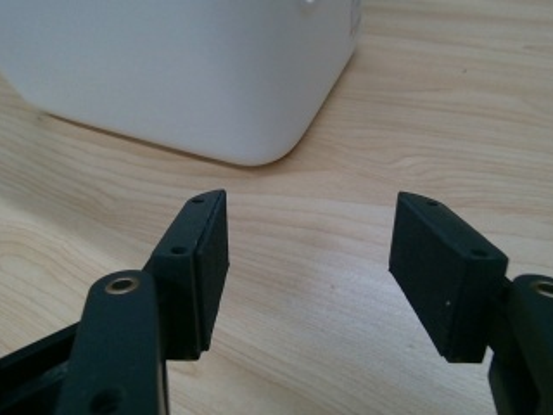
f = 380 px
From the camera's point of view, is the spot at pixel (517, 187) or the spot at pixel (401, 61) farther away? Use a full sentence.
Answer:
Seen from the camera, of the spot at pixel (401, 61) and the spot at pixel (517, 187) the further one is the spot at pixel (401, 61).
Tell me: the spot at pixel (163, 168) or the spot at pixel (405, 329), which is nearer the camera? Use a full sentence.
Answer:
Of the spot at pixel (163, 168) and the spot at pixel (405, 329), the shallower in depth is the spot at pixel (405, 329).
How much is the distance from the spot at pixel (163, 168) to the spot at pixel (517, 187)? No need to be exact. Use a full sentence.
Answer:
As the crow flies, the spot at pixel (163, 168) to the spot at pixel (517, 187) is 21 cm.
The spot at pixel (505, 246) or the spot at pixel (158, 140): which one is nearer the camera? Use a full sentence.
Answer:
Comparing the spot at pixel (505, 246) with the spot at pixel (158, 140), the nearer to the camera is the spot at pixel (505, 246).
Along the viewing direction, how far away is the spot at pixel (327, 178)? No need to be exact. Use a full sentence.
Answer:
The estimated depth of the spot at pixel (327, 178) from the camera is 23 cm.
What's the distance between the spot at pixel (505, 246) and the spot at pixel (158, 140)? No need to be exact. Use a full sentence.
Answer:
The distance from the spot at pixel (505, 246) to the spot at pixel (158, 140) is 21 cm.
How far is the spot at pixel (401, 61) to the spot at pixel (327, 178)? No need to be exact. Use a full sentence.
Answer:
The 3D distance between the spot at pixel (401, 61) and the spot at pixel (327, 178) comes to 13 cm.
